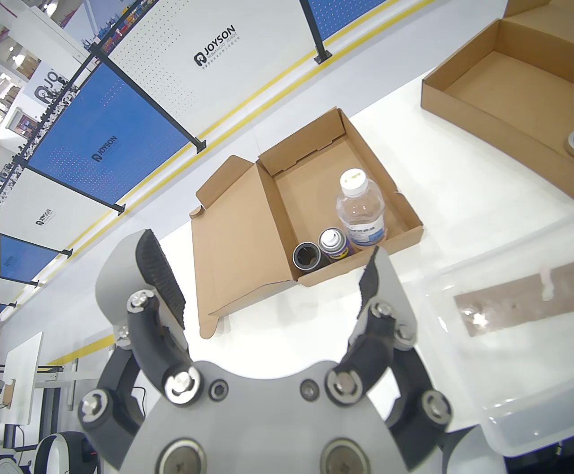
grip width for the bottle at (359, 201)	0.062m
